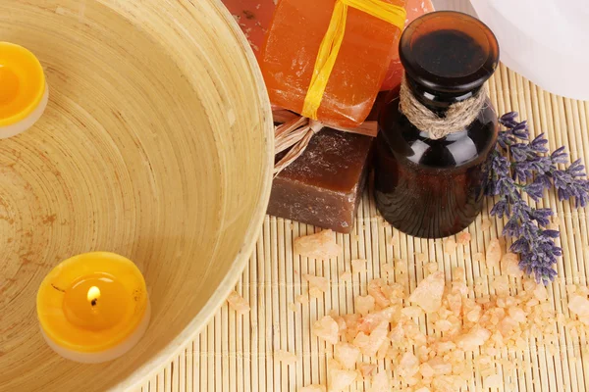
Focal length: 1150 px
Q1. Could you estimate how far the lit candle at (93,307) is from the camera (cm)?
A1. 42.8 centimetres.

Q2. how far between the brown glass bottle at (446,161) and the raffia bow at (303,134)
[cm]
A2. 6.2 centimetres.

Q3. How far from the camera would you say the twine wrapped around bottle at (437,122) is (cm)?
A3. 45.7 centimetres.

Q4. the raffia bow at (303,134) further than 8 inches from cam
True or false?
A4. True.

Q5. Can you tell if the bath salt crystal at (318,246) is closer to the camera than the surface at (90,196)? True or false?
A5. False.

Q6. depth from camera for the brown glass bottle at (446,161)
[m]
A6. 0.476 metres.

